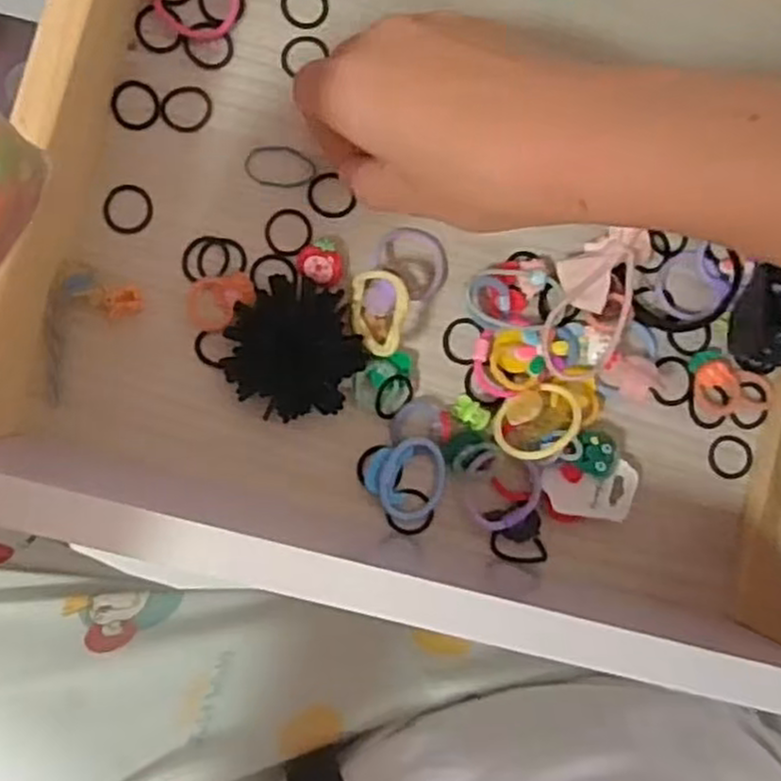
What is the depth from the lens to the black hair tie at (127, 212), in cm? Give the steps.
Edge pixels: (101, 209), (154, 209)
Physical span parallel to the image plane ~ 2.2 cm
Span in the image = 154 - 101 = 53 px
Focal length ~ 750 px
Distance from the camera = focal length * physical span / span in the image = 750 * 2.2 / 53 = 31.1 cm
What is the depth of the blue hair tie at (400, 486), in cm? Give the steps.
Edge pixels: (406, 438), (406, 531)
Physical span parallel to the image plane ~ 4.0 cm
Span in the image = 531 - 438 = 93 px
Distance from the camera = focal length * physical span / span in the image = 750 * 4.0 / 93 = 32.3 cm
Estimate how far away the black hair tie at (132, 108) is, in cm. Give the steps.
Edge pixels: (135, 79), (135, 131)
Physical span parallel to the image plane ~ 2.2 cm
Span in the image = 131 - 79 = 52 px
Distance from the camera = focal length * physical span / span in the image = 750 * 2.2 / 52 = 31.7 cm
